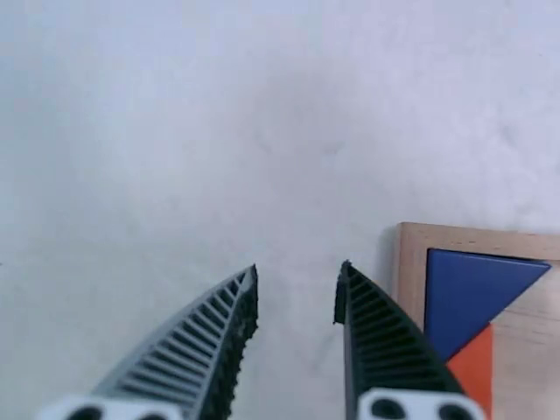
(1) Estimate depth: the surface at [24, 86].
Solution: 15.5cm.
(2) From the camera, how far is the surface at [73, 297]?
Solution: 14.5cm.
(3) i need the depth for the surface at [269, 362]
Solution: 14.2cm.
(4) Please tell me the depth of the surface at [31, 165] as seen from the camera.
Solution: 15.1cm.
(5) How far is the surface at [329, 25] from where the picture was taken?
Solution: 16.0cm.
